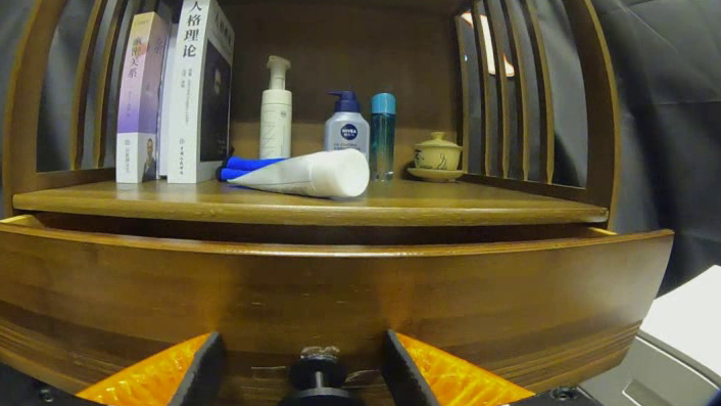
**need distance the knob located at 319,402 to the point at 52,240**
around 6.3 in

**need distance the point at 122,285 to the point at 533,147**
around 17.2 in

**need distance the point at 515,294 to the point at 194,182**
around 12.8 in

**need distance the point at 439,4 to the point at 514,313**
around 22.7 in

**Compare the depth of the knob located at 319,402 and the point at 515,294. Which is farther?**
the point at 515,294

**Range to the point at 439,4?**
around 19.2 in

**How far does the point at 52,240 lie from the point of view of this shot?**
around 4.6 in

